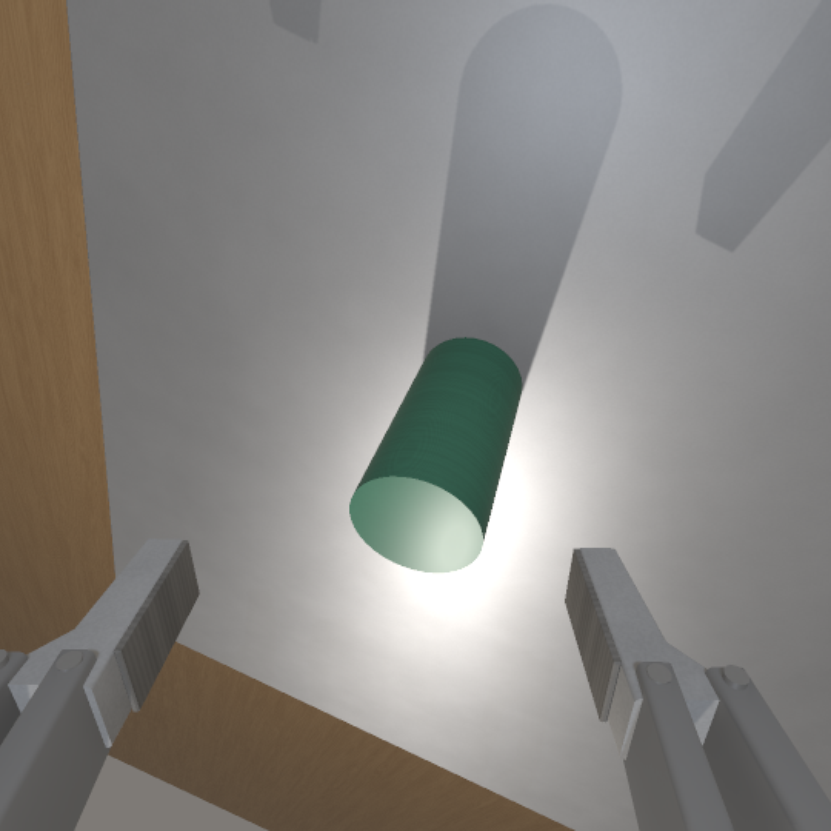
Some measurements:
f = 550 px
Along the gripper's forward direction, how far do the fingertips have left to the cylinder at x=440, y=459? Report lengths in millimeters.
6 mm along the approach axis.
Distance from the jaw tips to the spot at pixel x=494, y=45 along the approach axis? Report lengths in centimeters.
About 4.6 cm along the axis.
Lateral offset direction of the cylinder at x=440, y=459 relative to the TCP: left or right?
From what I can see, right.
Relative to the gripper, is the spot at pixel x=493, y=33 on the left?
No
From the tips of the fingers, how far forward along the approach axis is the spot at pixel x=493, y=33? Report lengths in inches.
1.8 in forward.
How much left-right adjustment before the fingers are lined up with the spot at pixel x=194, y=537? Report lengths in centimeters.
Around 12.4 cm left.
